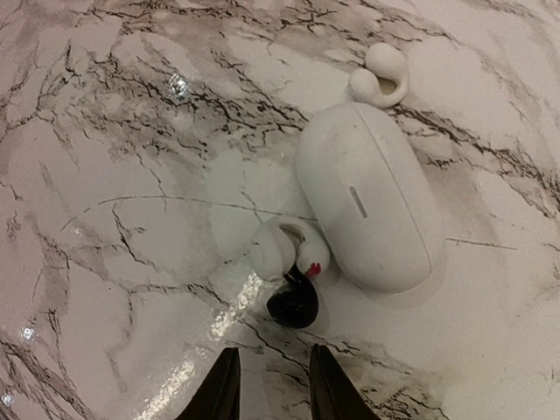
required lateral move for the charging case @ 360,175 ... Right
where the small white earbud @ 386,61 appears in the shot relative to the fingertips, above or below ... Above
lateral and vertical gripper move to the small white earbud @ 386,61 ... Right 0.043 m, then up 0.094 m
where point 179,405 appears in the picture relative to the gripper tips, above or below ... Below
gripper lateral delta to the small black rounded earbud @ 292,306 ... Right 0.006 m
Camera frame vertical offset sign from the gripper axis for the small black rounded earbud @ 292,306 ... Up
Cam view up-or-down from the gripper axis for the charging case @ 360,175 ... Up
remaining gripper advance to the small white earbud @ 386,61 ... 0.054 m
